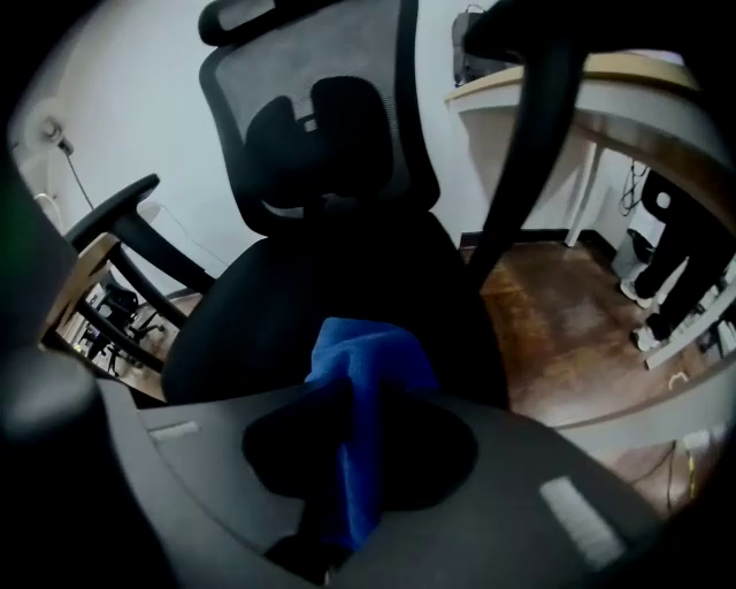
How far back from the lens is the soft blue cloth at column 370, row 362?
Close to 10.0 centimeters.
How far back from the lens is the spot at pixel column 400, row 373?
Close to 10.3 centimeters.
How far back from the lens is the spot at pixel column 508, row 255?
Close to 60.3 centimeters.
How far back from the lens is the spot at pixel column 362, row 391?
Close to 9.3 centimeters.
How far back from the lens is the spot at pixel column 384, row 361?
Close to 10.2 centimeters.
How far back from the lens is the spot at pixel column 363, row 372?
Close to 9.7 centimeters.
